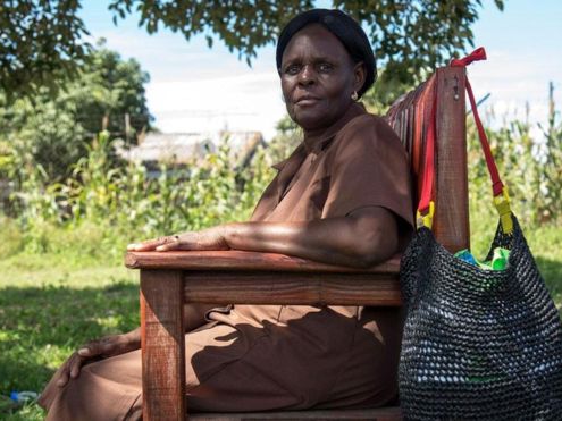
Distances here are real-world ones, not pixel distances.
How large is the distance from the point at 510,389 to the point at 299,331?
530mm

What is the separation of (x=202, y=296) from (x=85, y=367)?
42cm

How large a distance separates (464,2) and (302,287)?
4.59 metres

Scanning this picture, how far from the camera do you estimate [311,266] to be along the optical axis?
1.96 metres

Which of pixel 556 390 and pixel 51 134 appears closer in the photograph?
pixel 556 390

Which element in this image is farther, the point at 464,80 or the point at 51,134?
the point at 51,134

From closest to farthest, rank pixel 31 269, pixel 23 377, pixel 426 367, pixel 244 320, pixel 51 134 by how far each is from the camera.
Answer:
pixel 426 367, pixel 244 320, pixel 23 377, pixel 31 269, pixel 51 134

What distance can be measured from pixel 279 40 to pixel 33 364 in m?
3.14

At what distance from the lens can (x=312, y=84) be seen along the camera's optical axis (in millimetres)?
2323

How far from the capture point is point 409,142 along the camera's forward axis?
2434 mm

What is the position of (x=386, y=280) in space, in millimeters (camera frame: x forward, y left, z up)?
(2018, -240, -160)

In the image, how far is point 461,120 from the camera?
2.08 m

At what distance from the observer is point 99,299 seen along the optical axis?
7.64 meters

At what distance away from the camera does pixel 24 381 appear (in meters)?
4.56

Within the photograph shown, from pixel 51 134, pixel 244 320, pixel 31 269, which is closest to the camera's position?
pixel 244 320

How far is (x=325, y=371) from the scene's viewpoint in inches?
82.5

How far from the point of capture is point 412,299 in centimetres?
194

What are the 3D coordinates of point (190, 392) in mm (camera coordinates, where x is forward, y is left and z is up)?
(2101, 214, -428)

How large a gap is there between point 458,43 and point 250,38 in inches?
66.4

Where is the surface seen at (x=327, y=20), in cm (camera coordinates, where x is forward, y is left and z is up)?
(229, -12, 49)

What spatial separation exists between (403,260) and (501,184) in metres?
0.34

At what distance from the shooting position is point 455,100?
2.06 meters
